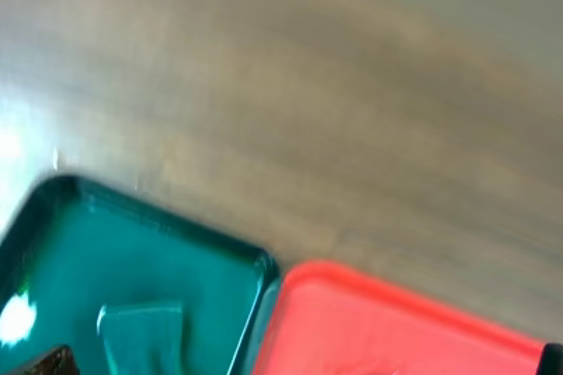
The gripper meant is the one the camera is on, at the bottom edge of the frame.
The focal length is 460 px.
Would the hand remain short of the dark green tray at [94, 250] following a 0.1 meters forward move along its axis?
yes
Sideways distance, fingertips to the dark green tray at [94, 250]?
Relative to the jaws, the side-to-side position of the dark green tray at [94, 250] is 0.162 meters to the left.
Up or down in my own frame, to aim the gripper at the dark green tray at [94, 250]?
For pointing at the dark green tray at [94, 250], the required vertical shift in gripper coordinates is down.
